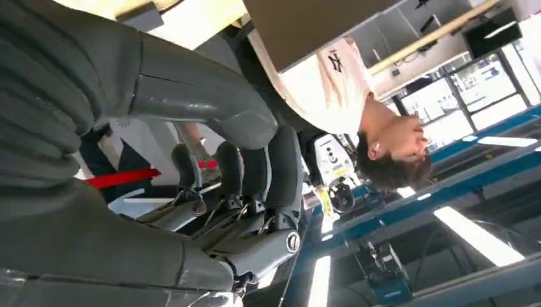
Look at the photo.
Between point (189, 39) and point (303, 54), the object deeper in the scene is point (189, 39).
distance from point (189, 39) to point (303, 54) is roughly 35.2 centimeters
